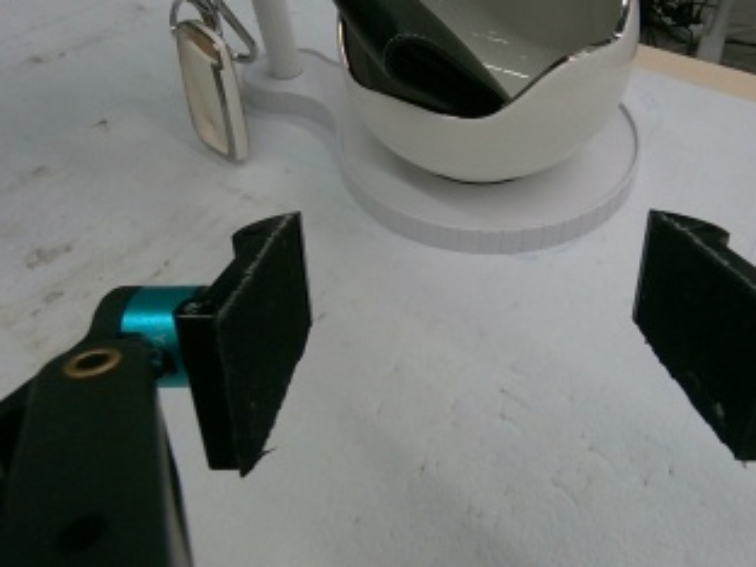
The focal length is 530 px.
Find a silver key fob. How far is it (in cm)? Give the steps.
Location: (207, 76)
Edge pixels: (199, 23), (224, 154)
Size in the image = √((224 − 199)² + (154 − 23)²) = 133 px
Actual size ≈ 6.7 cm
Depth = focal length × actual size ÷ size in the image = 530 × 6.7 ÷ 133 = 26.7 cm
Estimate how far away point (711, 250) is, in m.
0.087
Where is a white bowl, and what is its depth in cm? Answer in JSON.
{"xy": [551, 37], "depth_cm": 28.3}
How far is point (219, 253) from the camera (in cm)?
25.7
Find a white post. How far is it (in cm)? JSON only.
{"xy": [272, 25], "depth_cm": 31.3}
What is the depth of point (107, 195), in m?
0.287
